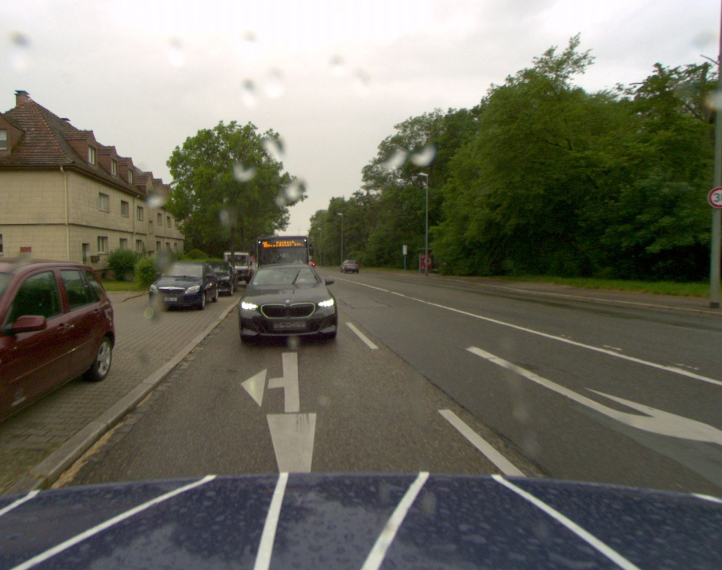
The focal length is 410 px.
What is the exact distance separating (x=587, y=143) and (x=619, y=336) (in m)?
18.1

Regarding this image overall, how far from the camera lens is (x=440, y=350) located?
7.79m

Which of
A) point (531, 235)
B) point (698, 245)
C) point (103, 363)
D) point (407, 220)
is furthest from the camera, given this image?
point (407, 220)

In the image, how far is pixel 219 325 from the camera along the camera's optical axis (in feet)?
34.2

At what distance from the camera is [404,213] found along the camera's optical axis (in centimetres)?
6384

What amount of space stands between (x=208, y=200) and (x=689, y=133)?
938 inches

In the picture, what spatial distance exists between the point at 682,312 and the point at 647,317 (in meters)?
1.80

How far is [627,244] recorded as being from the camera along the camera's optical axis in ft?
71.2

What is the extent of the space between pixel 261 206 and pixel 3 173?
13108 mm

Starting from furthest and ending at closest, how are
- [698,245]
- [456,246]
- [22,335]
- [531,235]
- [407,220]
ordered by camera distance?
[407,220]
[456,246]
[531,235]
[698,245]
[22,335]

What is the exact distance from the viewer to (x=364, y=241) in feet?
249

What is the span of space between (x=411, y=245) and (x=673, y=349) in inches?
1935

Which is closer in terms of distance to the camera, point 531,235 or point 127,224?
point 127,224

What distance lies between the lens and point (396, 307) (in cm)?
1411

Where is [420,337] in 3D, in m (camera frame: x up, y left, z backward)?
(-1.06, -1.12, -8.85)

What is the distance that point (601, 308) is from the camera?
51.0 ft

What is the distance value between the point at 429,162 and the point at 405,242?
10.5 metres

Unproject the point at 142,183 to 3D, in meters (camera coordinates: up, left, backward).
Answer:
(8.45, 18.17, -31.33)

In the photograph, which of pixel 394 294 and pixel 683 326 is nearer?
pixel 683 326

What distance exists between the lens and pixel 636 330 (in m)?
10.6

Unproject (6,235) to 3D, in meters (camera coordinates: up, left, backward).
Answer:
(2.46, 18.04, -18.07)

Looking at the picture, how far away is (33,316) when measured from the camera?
3722mm

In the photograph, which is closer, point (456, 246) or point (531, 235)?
point (531, 235)
